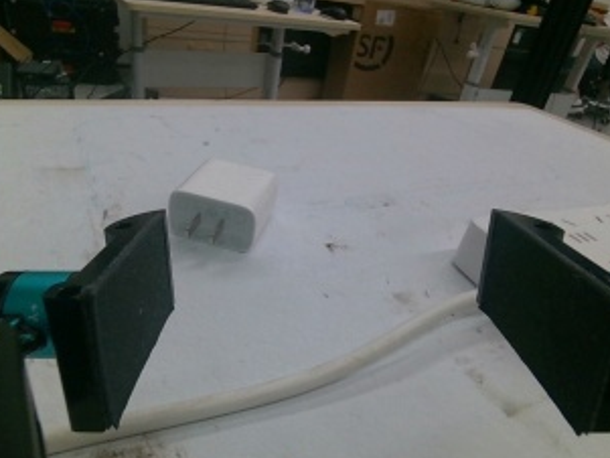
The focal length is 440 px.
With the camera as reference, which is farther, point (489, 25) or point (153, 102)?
point (489, 25)

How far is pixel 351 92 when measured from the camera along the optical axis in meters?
2.671

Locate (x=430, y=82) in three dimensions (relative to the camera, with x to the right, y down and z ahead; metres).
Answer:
(0.807, -0.948, 2.874)

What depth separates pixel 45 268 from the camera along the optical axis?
0.650 feet

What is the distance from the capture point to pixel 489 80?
238.3 cm

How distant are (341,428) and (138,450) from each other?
0.068 m

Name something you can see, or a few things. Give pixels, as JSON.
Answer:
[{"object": "white cable", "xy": [305, 379]}]

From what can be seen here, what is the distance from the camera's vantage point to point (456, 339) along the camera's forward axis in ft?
0.674

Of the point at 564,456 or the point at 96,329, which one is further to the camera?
the point at 564,456

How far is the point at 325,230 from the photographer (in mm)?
269

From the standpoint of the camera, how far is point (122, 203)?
257 millimetres

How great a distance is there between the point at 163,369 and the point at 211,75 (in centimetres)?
190.2

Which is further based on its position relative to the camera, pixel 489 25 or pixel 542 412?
pixel 489 25

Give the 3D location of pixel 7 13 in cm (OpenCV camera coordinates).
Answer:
(-155.1, -112.4, 222.1)

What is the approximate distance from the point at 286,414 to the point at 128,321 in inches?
3.79

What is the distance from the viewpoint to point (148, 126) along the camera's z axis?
1.190 ft

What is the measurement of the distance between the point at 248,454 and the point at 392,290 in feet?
0.379

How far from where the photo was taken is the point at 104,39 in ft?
7.816
